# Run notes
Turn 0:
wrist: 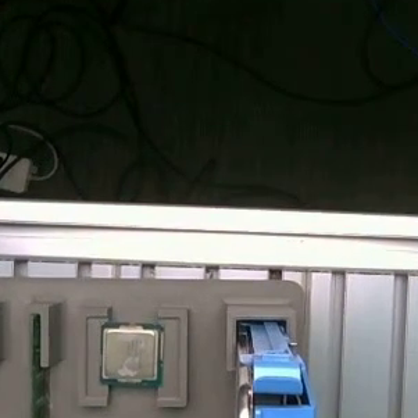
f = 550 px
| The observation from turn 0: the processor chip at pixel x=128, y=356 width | 0.036m |
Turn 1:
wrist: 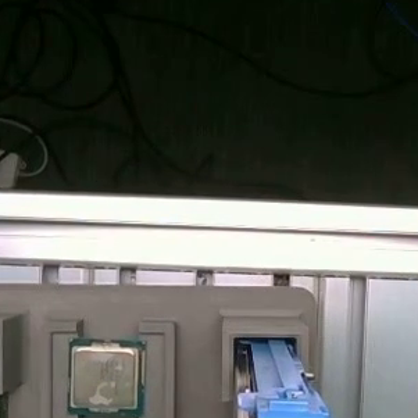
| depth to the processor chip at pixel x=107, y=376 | 0.262m |
